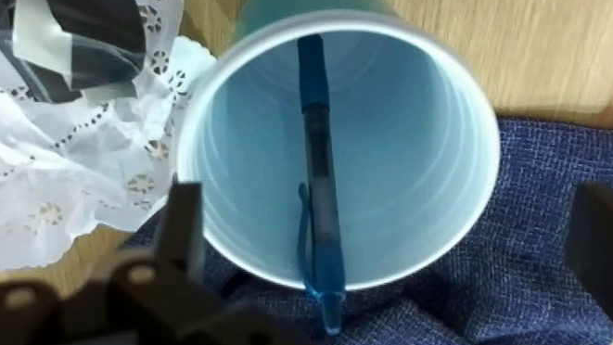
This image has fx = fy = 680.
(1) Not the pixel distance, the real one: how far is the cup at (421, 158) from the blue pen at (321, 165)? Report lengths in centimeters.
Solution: ~3.7 centimeters
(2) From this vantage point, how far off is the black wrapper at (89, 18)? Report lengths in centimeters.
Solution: ~25.9 centimeters
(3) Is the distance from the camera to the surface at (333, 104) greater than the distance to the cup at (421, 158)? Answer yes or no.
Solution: Yes
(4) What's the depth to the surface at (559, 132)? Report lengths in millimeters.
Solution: ~349 millimeters
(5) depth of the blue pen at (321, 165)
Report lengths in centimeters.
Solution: ~24.5 centimeters
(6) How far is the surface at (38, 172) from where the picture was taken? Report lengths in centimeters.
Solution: ~30.9 centimeters
